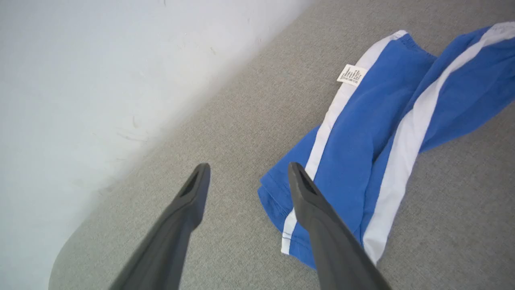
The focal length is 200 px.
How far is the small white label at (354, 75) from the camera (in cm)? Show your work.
Actual size ≈ 2.7 cm
Edge pixels: (341, 72), (362, 78)
Size in pixels = √((362 − 341)² + (78 − 72)²) = 22 px
Depth = focal length × actual size / size in pixels = 200 × 2.7 / 22 = 24.5 cm
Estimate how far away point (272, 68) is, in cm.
34.7
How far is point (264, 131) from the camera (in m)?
0.29
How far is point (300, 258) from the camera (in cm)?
20.1
